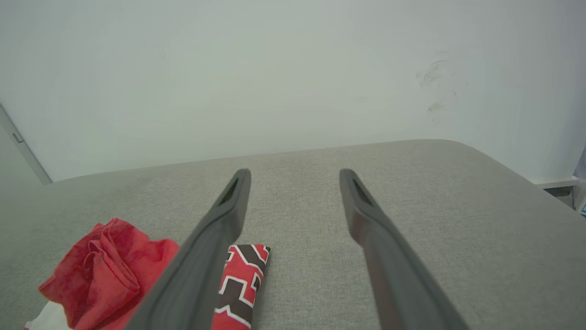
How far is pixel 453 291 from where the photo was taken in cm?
19.7

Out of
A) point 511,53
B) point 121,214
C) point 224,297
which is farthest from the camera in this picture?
point 511,53

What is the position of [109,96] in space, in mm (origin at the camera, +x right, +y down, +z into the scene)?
(-572, -203, 683)

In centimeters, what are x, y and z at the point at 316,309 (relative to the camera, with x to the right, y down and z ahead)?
(2.2, 13.4, 19.9)

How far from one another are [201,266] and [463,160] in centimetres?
47.2

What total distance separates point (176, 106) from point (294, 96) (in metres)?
0.365

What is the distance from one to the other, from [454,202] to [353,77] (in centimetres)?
43.1

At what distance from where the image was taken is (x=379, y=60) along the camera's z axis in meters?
0.591

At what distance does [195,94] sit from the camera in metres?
0.661

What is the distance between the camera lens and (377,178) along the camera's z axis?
36.4 cm

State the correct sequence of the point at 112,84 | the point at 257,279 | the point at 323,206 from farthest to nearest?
the point at 112,84, the point at 323,206, the point at 257,279

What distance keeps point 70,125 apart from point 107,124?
0.488ft

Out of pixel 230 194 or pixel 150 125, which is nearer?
pixel 230 194

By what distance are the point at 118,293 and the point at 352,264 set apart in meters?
0.216

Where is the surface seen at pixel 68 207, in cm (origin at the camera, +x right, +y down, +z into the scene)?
(-42.8, 9.0, 41.0)

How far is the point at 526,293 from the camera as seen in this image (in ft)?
0.612

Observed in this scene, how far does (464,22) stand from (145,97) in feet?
2.971

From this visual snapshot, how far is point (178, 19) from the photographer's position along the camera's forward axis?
58.2 cm

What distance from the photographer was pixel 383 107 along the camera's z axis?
0.641 m

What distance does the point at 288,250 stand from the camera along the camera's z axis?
25.4cm

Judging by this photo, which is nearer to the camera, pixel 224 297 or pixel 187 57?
pixel 224 297

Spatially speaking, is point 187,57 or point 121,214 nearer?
point 121,214

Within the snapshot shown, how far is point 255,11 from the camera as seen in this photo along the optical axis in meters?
0.563
